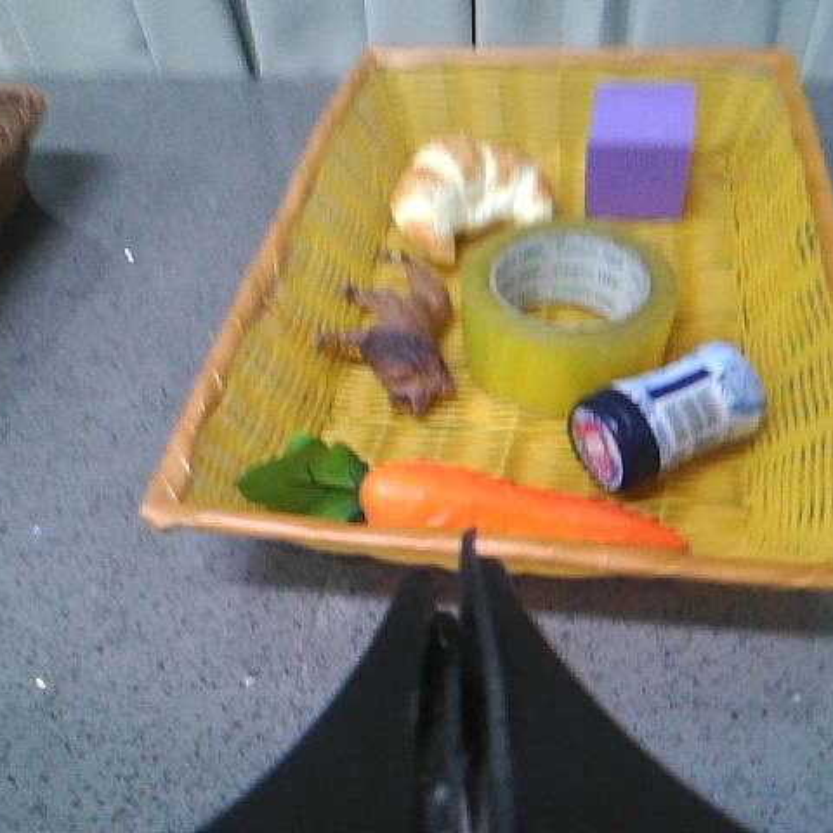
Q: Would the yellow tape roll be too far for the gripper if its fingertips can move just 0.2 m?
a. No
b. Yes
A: b. Yes
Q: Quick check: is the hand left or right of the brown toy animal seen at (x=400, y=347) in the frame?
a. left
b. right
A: b. right
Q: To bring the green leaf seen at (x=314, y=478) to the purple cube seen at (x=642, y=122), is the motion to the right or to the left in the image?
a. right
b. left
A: a. right
